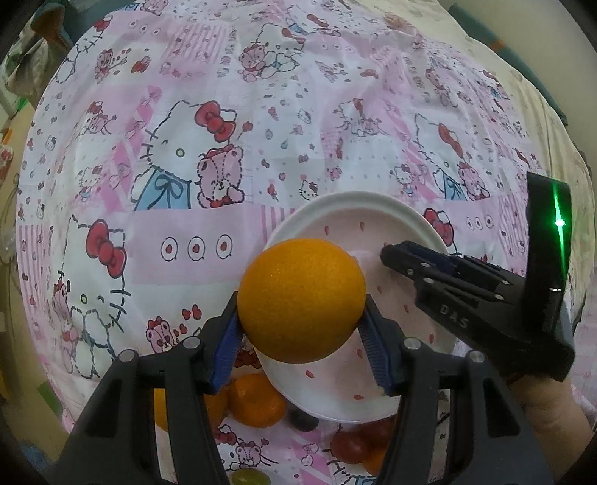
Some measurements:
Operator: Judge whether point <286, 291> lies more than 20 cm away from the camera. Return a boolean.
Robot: false
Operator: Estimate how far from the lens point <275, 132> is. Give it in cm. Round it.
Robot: It's about 20 cm away.
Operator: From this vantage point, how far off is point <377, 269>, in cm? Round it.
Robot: Estimated at 21 cm.
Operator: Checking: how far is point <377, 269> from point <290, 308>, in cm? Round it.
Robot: Best guess: 14 cm.
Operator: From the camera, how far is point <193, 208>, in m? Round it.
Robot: Roughly 0.17 m.
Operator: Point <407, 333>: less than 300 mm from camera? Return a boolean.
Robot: true
